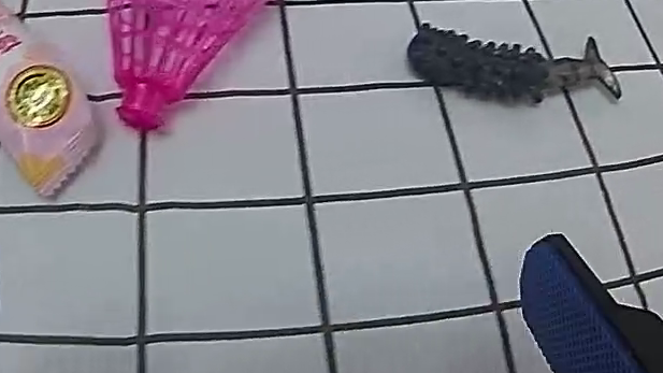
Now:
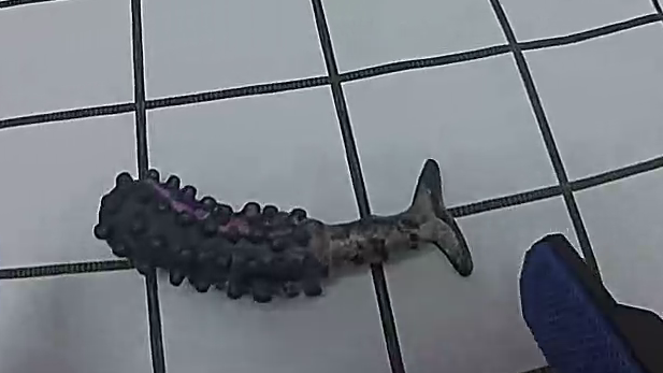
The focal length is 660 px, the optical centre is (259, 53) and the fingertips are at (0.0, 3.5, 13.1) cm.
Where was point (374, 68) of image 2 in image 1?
out of view
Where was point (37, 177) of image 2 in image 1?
[348, 34]
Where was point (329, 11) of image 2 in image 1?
out of view
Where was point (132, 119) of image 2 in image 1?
[406, 6]
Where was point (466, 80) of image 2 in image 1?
[597, 4]
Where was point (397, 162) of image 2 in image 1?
[568, 40]
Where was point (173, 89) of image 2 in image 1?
out of view
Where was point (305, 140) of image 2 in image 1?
[513, 25]
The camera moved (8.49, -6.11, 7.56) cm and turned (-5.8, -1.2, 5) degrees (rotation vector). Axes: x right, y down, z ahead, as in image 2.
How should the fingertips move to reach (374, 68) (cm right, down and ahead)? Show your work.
Same point in image 1: out of view, so can't triangulate
Depth ≈ 15.8 cm
Right of the camera = (x - centre x) × depth / focal length = (374 - 259) × 15.8 / 660 = 2.8 cm
Down from the camera = (y - centre y) × depth / focal length = (68 - 53) × 15.8 / 660 = 0.4 cm
Offset = (right, down, depth) - fingertips = (2.8, 0.4, 15.8) - (0.0, 3.5, 13.1) = (2.8, -3.1, 2.7) cm
Between the fingers? no
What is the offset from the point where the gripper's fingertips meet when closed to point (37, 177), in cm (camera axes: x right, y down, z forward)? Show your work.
Same point in image 1: (348, 34)
Lens distortion: noticeable, but triangulation still works here
With the camera's turn undone = (348, 34) rotated by (5.8, 1.2, -5) degrees = (358, -42)
Parallax in x = 358 - 37 = 321 px
Pixels from centre = 358 - 259 = 99 px
Depth = (focal length × move right - pixels from centre × move ahead) / parallax = (660 × 8.49 - 99 × 7.56) / 321 = (5603.4 - 748.44) / 321 = 4854.96 / 321 = 15.1 cm
Right of the camera ≈ -5.4 cm
Down from the camera ≈ 3.0 cm
Offset = (right, down, depth) - fingertips = (-5.4, 3.0, 15.1) - (0.0, 3.5, 13.1) = (-5.4, -0.5, 2.0) cm
Between the fingers? no
